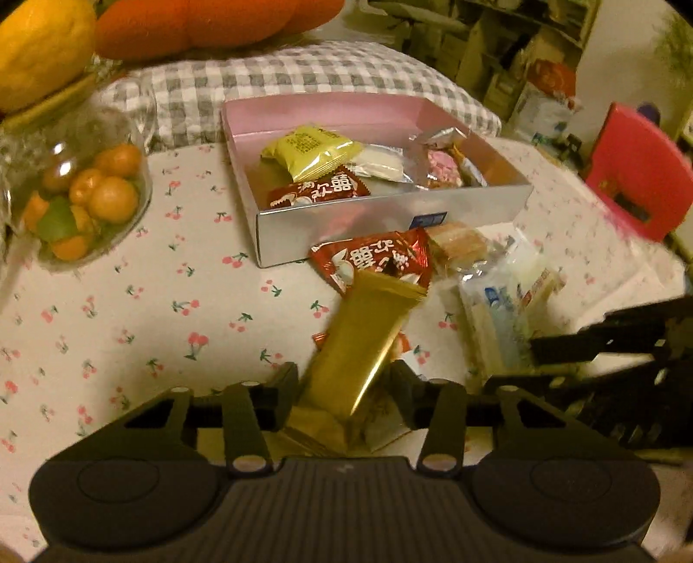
Is the cake slice near (460, 241) or the tablecloth near (130, 302) the nearer one?

The tablecloth.

Is the grey checked cushion near (303, 78) or the red pack near (321, 191) the nearer one?

The red pack.

Is the yellow-green pack near (312, 148) or the surface at (280, 342) the nearer one?

The surface at (280, 342).

Is the gold bar near (364, 337) or the red wrapper near (376, 260) the nearer one?

The gold bar.

Is the surface at (497, 180) or the surface at (378, 92) the nearer one?

The surface at (497, 180).

Is the surface at (269, 400) or the silver box near (389, 216) the nearer one?

The surface at (269, 400).

